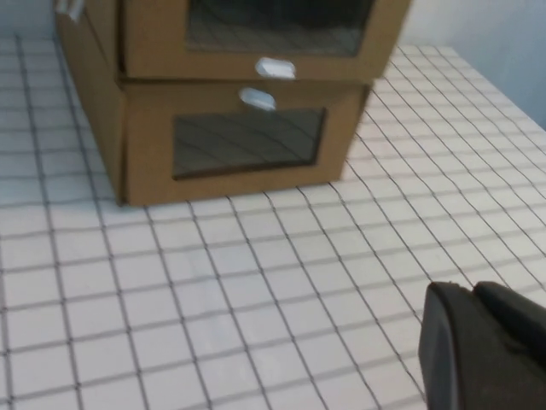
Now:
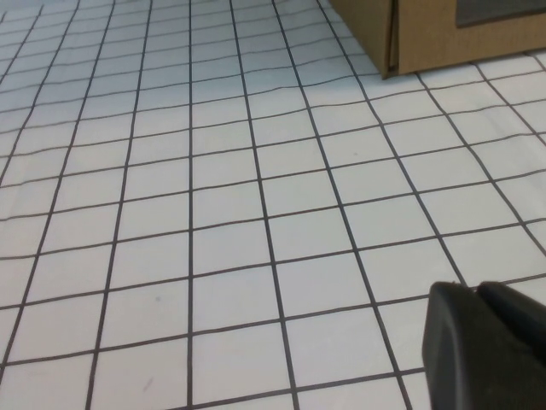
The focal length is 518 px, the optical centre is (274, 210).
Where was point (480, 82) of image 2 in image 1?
[190, 221]
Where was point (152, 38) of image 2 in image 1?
out of view
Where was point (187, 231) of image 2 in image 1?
out of view
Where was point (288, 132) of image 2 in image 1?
[29, 259]
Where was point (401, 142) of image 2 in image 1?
[123, 277]
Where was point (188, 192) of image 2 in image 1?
out of view
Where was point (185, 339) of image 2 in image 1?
out of view
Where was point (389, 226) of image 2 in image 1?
[103, 362]
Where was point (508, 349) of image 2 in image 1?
on the gripper
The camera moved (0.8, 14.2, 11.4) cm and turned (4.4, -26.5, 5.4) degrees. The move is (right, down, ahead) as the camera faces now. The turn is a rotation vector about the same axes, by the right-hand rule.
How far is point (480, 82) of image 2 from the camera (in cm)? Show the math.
Match in image 1: (190, 221)
Lens distortion: small
Corrected for the turn = (190, 221) rotated by (-4.4, 26.5, -5.4) degrees = (439, 259)
Shift in y = 259 - 82 = 177 px
Pixels from centre = 259 - 210 = 49 px
Depth = (focal length * move down - pixels from centre * move ahead) / shift = (518 * 14.2 - 49 * 11.4) / 177 = (7355.6 - 558.6) / 177 = 6797 / 177 = 38.4 cm
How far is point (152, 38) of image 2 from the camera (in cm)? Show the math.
Match in image 1: out of view, so can't triangulate
Depth ~ 51.2 cm
